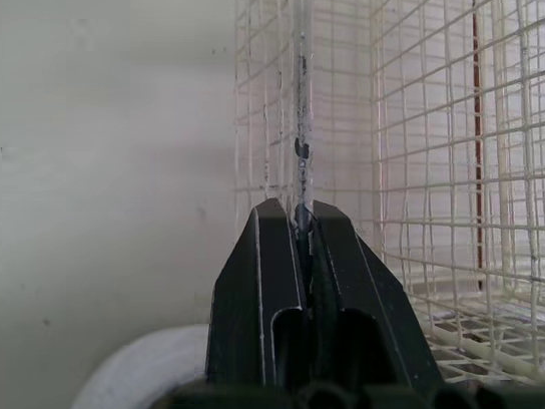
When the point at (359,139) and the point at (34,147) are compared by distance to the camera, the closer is the point at (34,147).
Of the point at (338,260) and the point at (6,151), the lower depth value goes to the point at (338,260).
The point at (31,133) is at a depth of 15.7 centimetres.
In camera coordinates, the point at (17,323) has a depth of 15.1 centimetres.
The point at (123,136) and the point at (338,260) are 13.0 centimetres apart.
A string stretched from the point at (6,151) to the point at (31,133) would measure 1.2 centimetres.
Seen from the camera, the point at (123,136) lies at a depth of 16.8 centimetres.
